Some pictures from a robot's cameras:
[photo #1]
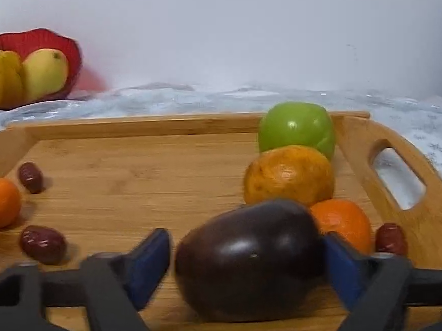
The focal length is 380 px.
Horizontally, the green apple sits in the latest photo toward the right.
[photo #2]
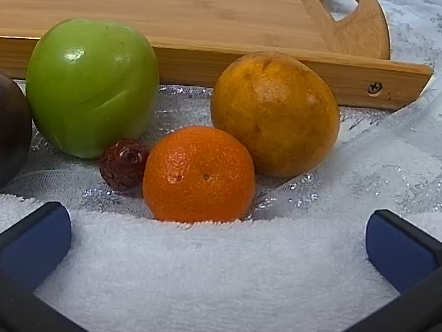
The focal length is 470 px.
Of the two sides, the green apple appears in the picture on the left.
